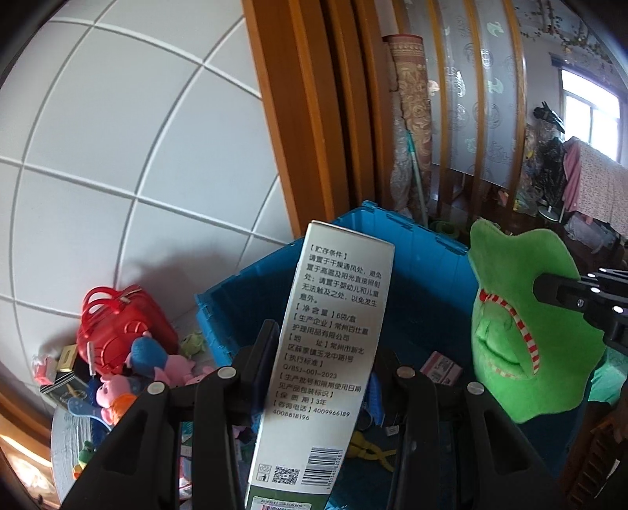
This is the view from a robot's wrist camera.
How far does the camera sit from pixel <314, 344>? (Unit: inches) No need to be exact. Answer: 3 in
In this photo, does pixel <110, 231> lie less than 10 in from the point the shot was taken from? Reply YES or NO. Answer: NO
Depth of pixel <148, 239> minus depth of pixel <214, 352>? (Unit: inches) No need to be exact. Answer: 11 in
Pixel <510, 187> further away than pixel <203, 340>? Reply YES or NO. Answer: YES
